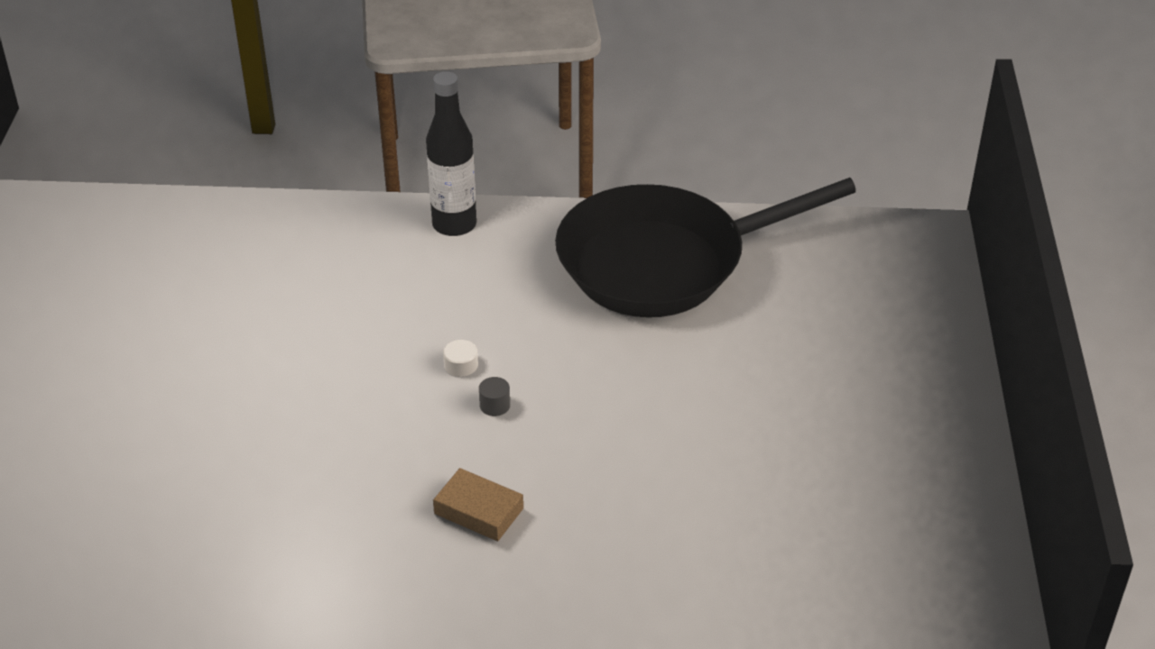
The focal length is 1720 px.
Between the point at (895, 13) and the cylinder located at (494, 396), the one closer to the camera is the cylinder located at (494, 396).
Between the bottle located at (450, 162) and the box located at (478, 504), the one closer to the camera is the box.
Between the point at (910, 27) and the point at (579, 207), the one closer to the camera is the point at (579, 207).
Between the point at (451, 480) and the point at (595, 103), the one closer to the camera is the point at (451, 480).
In the real scene, the cylinder located at (494, 396) and the box located at (478, 504) are separated by 0.17 m, point to point.
